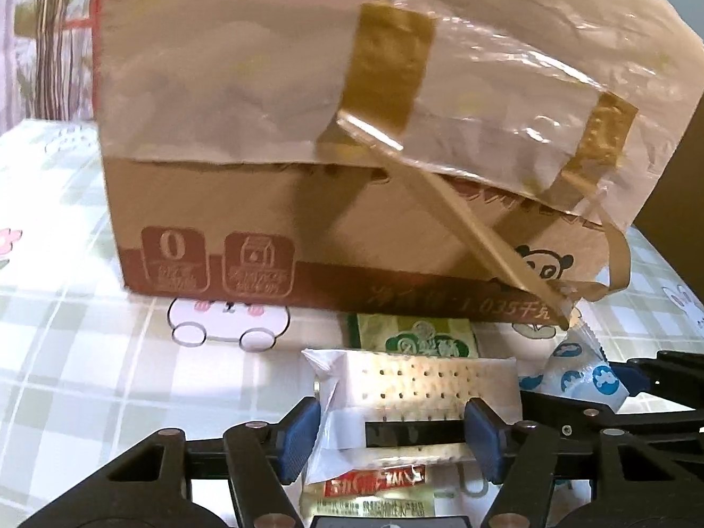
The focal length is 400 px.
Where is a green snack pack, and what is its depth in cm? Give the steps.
Position in the image: (426, 339)
Edge pixels: (359, 332), (475, 340)
Apparent size = sqrt((475 - 359)^2 + (340 - 332)^2) = 116 px
Actual size: about 6.4 cm
Distance = focal length * actual size / apparent size = 400 * 6.4 / 116 = 22.1 cm
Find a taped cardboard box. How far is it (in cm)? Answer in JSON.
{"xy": [304, 208], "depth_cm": 17.1}
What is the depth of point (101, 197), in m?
0.24
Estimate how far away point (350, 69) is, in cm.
12.6
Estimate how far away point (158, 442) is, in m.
0.08
